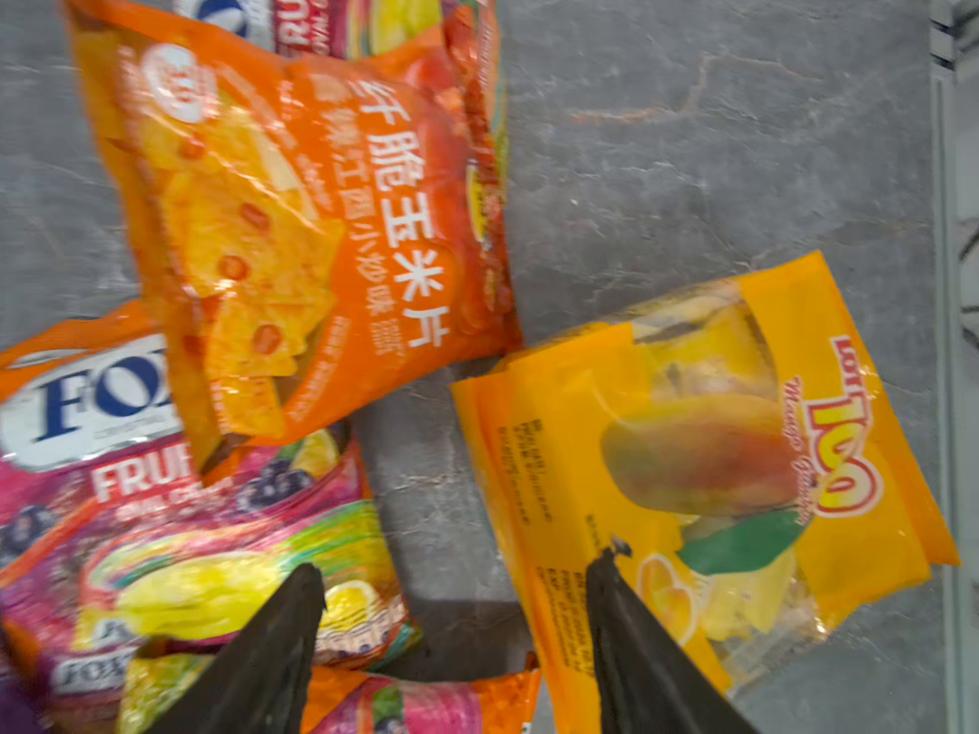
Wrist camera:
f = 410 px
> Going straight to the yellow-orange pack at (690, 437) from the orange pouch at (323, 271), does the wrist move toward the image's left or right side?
right
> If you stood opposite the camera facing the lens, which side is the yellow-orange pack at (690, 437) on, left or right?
left
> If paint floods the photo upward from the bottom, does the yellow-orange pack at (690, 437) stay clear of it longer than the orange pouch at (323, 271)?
no
